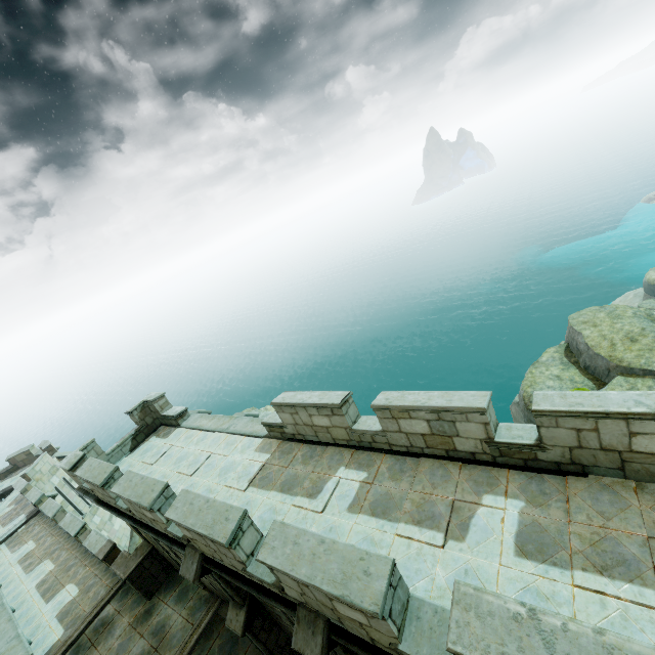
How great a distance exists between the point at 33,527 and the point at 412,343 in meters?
56.6

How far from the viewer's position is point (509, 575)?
4738 millimetres

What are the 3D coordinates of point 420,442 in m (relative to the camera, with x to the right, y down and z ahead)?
(2.00, 2.49, 7.09)

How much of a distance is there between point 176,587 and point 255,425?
7403mm

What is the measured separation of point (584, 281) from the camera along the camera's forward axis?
57750mm

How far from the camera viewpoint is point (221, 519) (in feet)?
20.2

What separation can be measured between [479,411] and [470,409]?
0.51 ft

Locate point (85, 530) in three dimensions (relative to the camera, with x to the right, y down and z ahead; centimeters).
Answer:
(-1158, 972, 1566)

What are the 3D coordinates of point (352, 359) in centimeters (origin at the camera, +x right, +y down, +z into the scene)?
(531, 682, 6931)

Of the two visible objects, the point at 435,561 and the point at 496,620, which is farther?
the point at 435,561

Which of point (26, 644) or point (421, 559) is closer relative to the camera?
point (421, 559)

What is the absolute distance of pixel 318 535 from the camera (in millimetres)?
4973

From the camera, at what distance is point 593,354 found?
1330 cm

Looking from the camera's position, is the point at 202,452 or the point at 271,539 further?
the point at 202,452

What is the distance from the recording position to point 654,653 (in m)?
2.75

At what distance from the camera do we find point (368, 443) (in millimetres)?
7996

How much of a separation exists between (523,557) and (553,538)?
21.2 inches

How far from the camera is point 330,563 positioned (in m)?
4.59

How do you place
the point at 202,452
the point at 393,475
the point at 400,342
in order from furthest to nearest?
the point at 400,342 > the point at 202,452 > the point at 393,475

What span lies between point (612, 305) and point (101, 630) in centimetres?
2455

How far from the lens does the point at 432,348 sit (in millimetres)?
62906

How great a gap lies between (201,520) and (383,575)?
3929mm

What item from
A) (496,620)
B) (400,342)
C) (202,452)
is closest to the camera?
(496,620)
